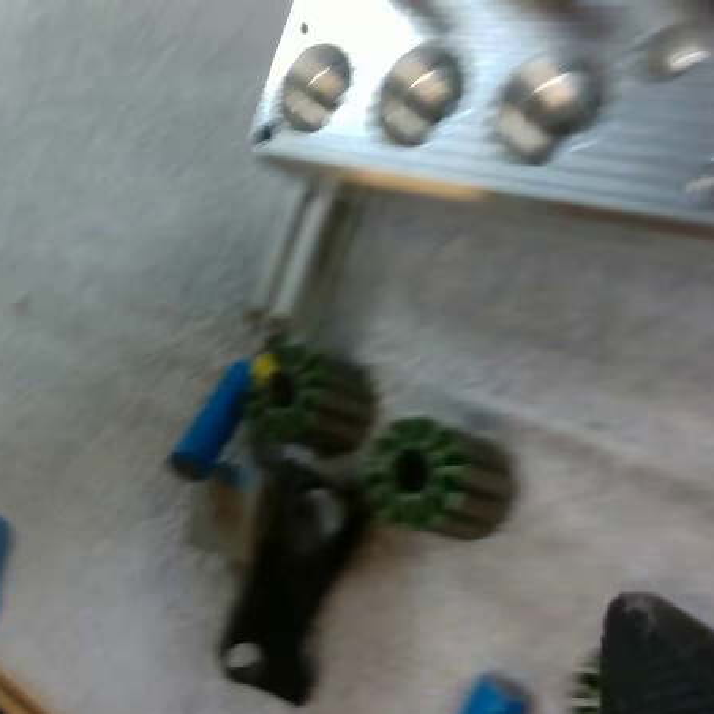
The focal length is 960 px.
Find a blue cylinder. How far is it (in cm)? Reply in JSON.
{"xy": [195, 457], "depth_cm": 39.6}
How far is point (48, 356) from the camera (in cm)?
56.0
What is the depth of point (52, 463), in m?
0.535
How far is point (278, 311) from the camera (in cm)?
42.1
